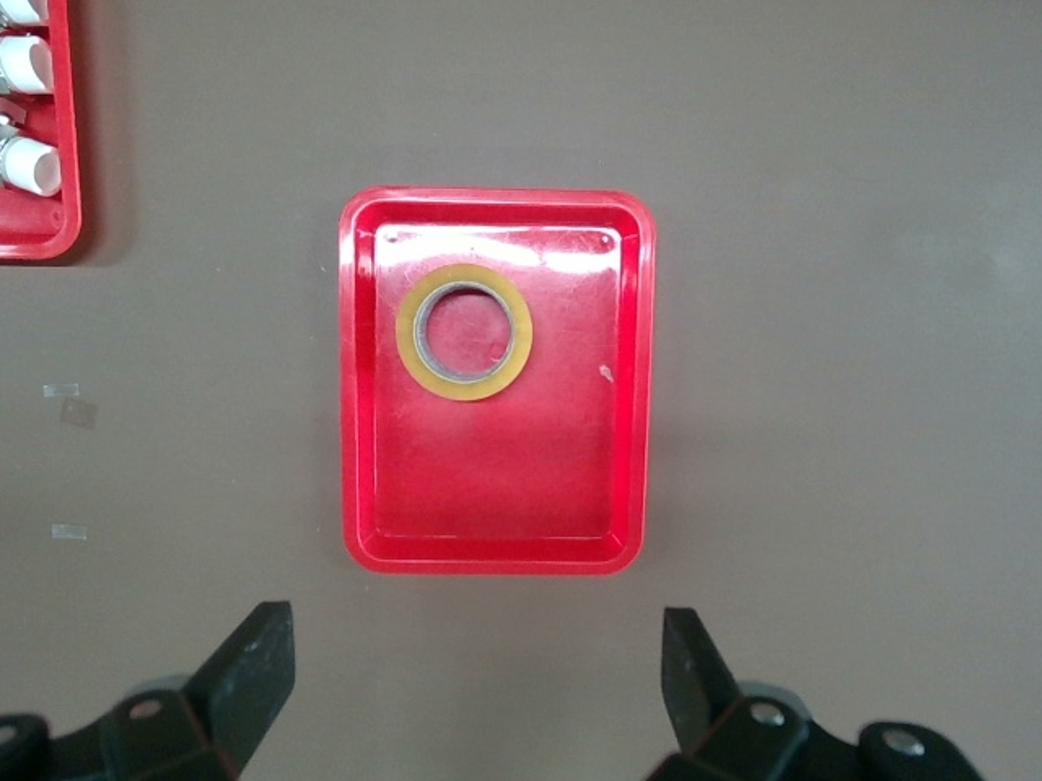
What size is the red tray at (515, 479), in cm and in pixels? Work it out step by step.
True size ≈ 33.3 cm
Edge pixels: (490, 574), (498, 190)
Size in pixels = √((498 - 490)² + (574 - 190)²) = 384 px
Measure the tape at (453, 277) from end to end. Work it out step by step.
True size ≈ 11.1 cm
Edge pixels: (464, 264), (464, 401)
Size in pixels = 401 - 264 = 137 px
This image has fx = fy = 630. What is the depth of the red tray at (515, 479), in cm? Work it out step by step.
Distance = focal length × true size / size in pixels = 630 × 33.3 / 384 = 54.6 cm
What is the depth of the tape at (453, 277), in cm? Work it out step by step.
Distance = focal length × true size / size in pixels = 630 × 11.1 / 137 = 51.0 cm
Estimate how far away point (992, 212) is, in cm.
56.3
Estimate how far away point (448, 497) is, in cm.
58.1
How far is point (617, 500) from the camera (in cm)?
58.0
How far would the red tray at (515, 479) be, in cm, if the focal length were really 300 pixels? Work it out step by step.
Distance = focal length × true size / size in pixels = 300 × 33.3 / 384 = 26.0 cm
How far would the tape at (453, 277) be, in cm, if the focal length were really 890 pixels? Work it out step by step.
Distance = focal length × true size / size in pixels = 890 × 11.1 / 137 = 72.1 cm
